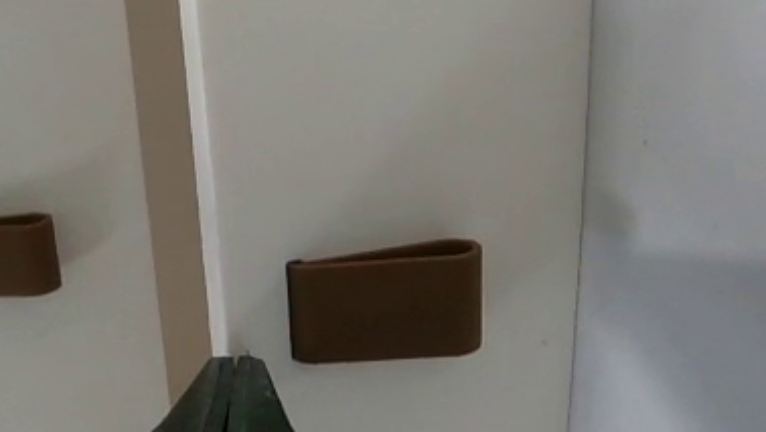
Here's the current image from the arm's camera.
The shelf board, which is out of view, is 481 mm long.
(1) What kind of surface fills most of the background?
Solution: The background is mostly plain, off-white flat panels that look like cabinet or drawer fronts.
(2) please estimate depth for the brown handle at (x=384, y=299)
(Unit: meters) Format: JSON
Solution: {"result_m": 0.155}
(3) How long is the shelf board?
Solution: The shelf board is 481 mm long.
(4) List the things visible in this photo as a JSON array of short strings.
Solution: ["brown loop-shaped handle", "partly visible brown handle", "off-white panels", "tan vertical strip", "dark gripper tip"]
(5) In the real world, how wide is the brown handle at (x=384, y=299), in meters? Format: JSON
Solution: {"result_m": 0.022}
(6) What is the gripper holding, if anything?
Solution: Nothing
